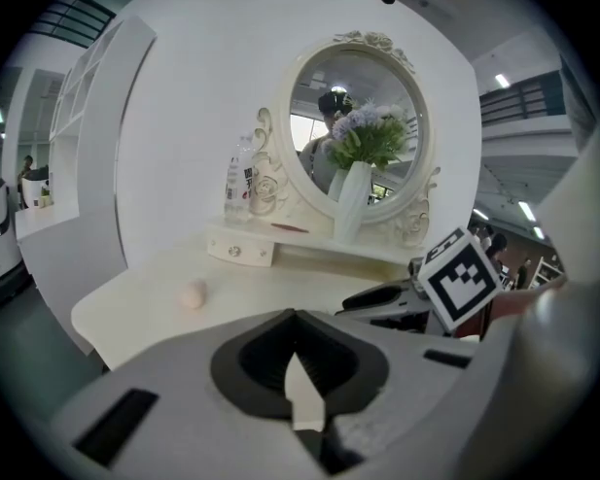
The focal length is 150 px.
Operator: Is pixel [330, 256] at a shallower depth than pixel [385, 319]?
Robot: No.
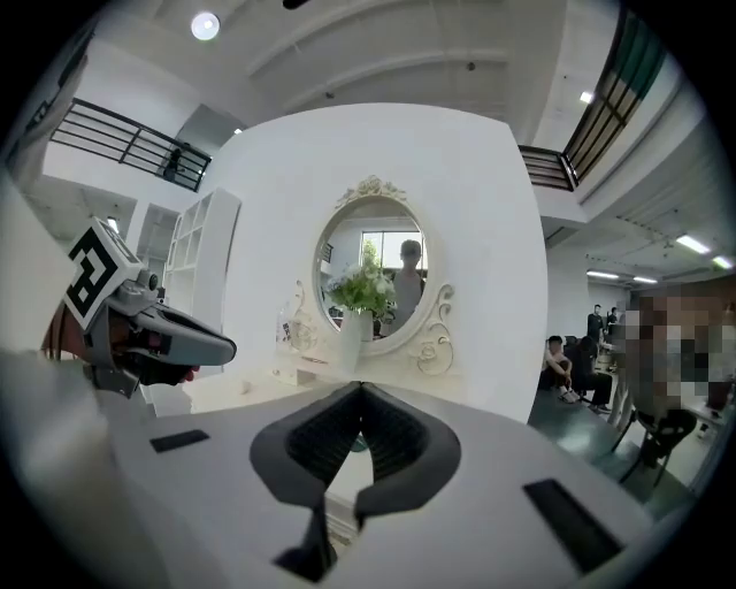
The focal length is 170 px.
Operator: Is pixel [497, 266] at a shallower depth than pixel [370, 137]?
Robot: Yes.
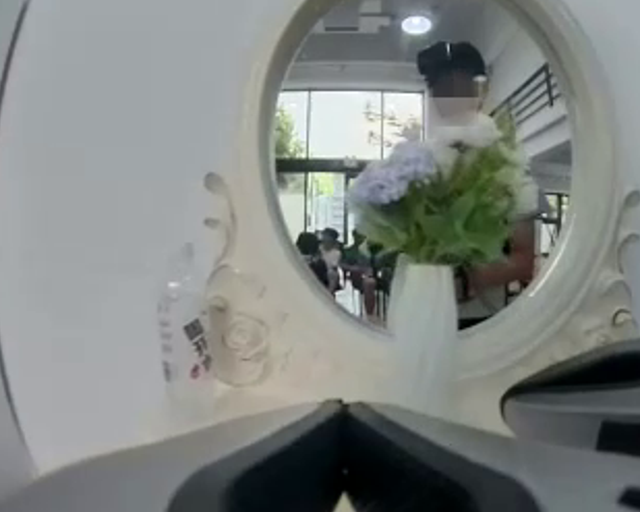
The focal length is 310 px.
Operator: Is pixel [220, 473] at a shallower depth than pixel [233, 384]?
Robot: Yes.
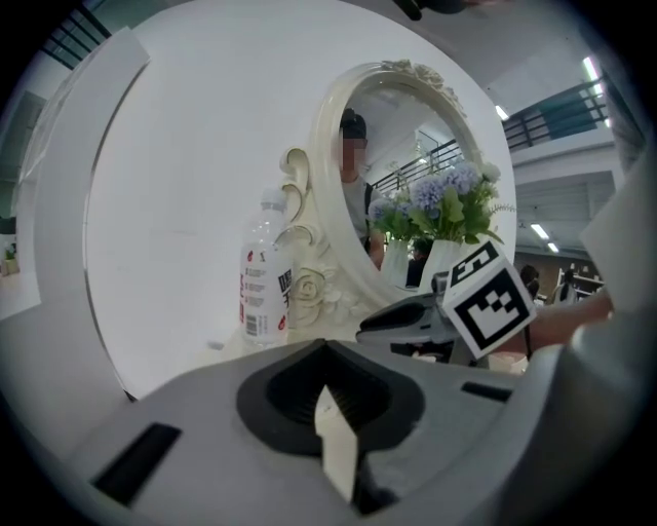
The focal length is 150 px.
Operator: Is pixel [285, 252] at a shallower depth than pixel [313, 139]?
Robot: Yes.
